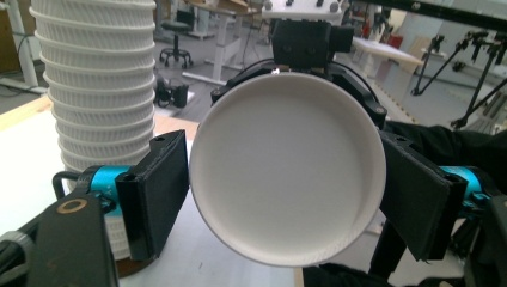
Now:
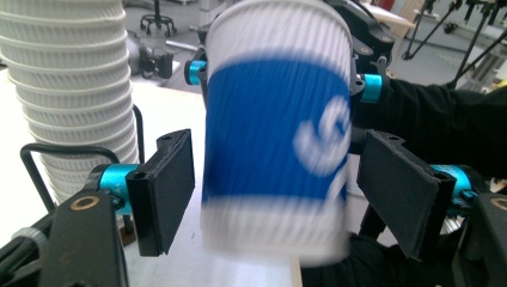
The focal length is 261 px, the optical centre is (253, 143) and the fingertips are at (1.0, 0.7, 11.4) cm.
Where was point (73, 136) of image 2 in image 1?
[97, 152]
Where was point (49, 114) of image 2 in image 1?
[79, 130]
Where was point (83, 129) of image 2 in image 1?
[106, 145]
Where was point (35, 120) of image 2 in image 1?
[65, 134]
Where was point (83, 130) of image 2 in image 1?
[106, 147]
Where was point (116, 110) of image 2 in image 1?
[138, 130]
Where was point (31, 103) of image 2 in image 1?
[65, 120]
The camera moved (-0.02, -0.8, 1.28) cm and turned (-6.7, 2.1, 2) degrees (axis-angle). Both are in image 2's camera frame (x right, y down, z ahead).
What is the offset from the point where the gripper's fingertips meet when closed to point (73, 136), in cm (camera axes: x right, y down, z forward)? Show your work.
Same point in image 1: (97, 152)
Lens distortion: small, but the parallax is too slight for a reliable depth
Estimated depth ≈ 19.3 cm
Right of the camera ≈ -13.5 cm
Down from the camera ≈ -0.5 cm
From the fingertips = (right, down, depth) - fingertips = (-13.5, -0.5, 19.3) - (1.0, 0.7, 11.4) = (-14.5, -1.2, 7.9) cm
Between the fingers? no
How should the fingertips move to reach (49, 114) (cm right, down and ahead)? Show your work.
Same point in image 1: (79, 130)
Lens distortion: small
Without the rotation = (79, 130) rotated by (6.7, -2.1, -2) degrees = (62, 105)
Parallax in x = 62 - 49 = 13 px
Pixels from centre = 62 - 253 = -191 px
Depth = (focal length · move right - pixels from centre · move ahead) / parallax = (261 · (-0.02) - (-191) · 1.28) / 13 = (-5.22 - (-244.48)) / 13 = 239.26 / 13 = 18.4 cm
Right of the camera ≈ -14.6 cm
Down from the camera ≈ -2.1 cm
From the fingertips = (right, down, depth) - fingertips = (-14.6, -2.1, 18.4) - (1.0, 0.7, 11.4) = (-15.6, -2.8, 7.0) cm
Between the fingers? no
